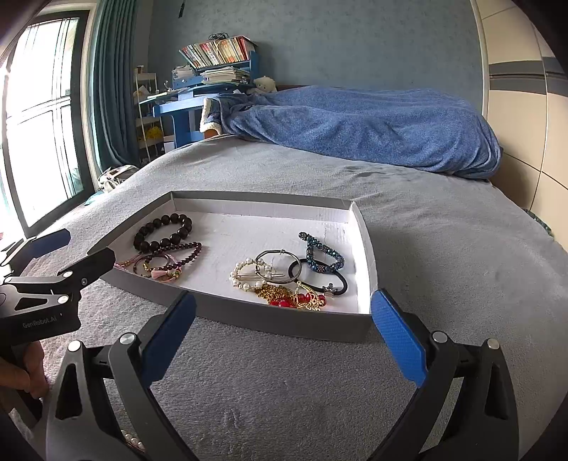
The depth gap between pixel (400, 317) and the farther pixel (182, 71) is 123.7 cm.
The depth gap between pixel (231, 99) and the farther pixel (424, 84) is 14.9 cm.
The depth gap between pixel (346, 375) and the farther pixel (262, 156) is 56.7 cm.
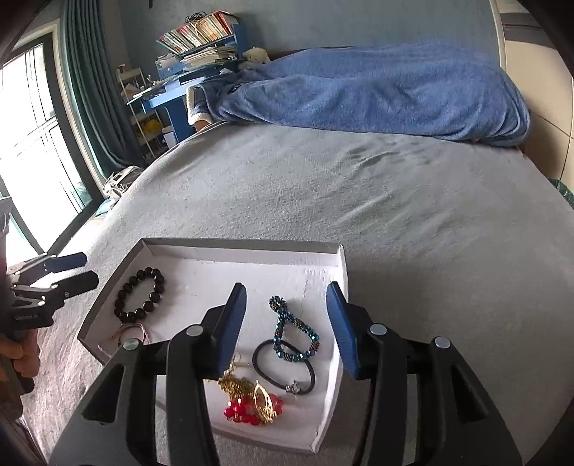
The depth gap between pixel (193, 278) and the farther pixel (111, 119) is 99.1 cm.
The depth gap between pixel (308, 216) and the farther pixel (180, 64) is 82.9 cm.
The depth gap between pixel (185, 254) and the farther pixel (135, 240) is 6.6 cm.
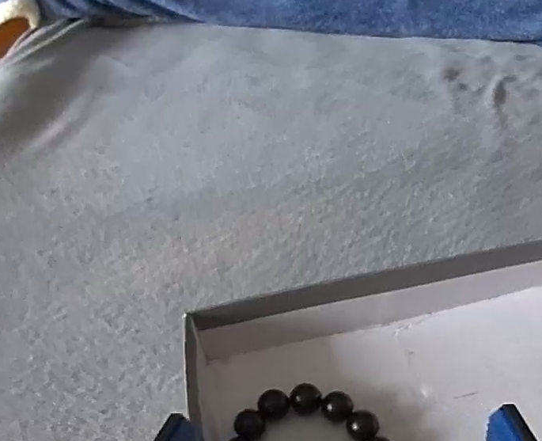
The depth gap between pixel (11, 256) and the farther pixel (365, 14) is 43.9 cm.
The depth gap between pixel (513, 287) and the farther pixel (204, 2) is 48.8 cm.
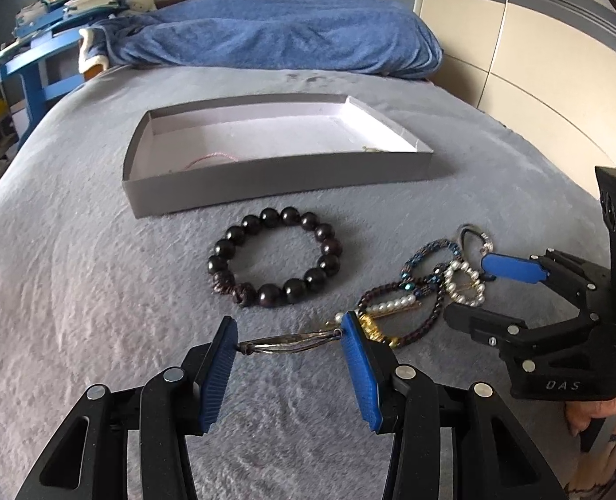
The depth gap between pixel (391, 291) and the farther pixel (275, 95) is 16.1 cm.
